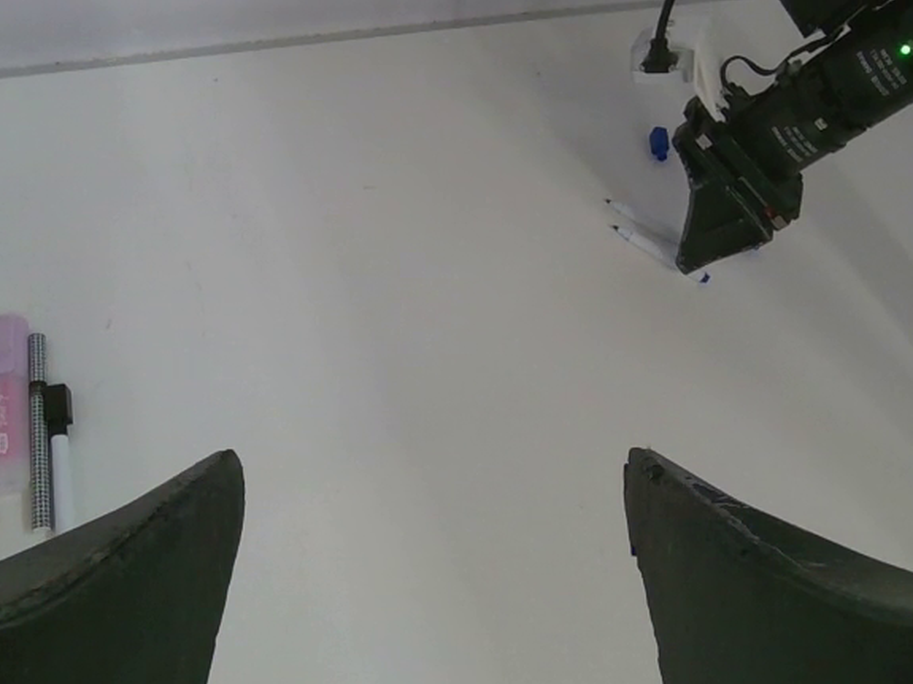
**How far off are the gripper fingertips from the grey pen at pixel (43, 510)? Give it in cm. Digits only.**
32.9

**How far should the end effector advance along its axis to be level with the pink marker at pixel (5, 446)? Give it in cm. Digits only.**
14.1

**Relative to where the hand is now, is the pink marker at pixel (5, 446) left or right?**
left

